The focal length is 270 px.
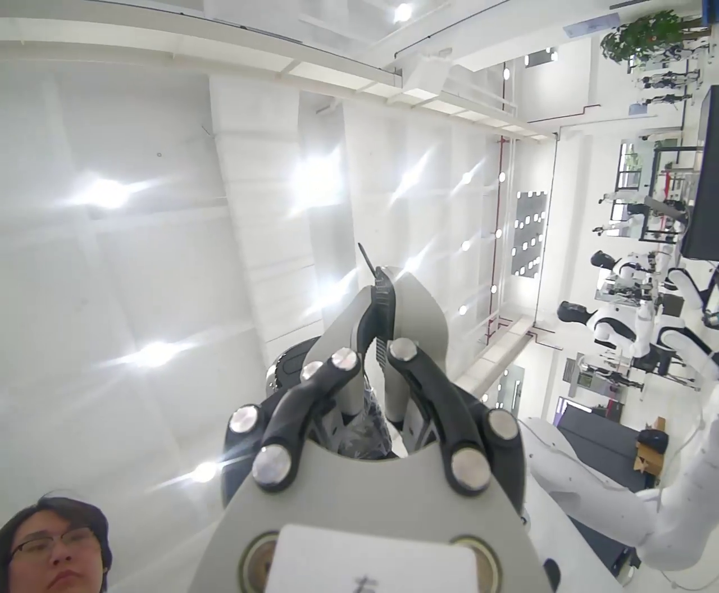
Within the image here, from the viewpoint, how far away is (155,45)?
8.917ft

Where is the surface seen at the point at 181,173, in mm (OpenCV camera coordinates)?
(-2647, -1543, 3753)

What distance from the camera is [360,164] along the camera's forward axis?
5678 millimetres

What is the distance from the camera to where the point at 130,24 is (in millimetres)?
2337

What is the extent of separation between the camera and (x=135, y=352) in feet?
11.78

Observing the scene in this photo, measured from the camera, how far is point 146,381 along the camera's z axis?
3.69 metres

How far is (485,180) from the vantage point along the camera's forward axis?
909.5 centimetres

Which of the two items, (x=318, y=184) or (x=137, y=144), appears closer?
(x=137, y=144)

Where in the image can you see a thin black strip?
[364,254]

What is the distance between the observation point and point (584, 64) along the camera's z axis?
7.76 metres

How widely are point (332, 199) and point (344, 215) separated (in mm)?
413

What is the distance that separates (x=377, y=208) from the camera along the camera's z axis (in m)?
6.14

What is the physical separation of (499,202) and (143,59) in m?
10.59

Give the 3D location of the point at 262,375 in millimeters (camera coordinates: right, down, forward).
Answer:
(-1860, 1753, 4853)

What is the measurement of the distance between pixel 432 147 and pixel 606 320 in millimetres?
6427

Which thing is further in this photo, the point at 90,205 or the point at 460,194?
the point at 460,194

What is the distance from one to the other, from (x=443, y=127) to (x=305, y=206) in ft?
16.63

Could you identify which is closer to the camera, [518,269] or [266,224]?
[266,224]
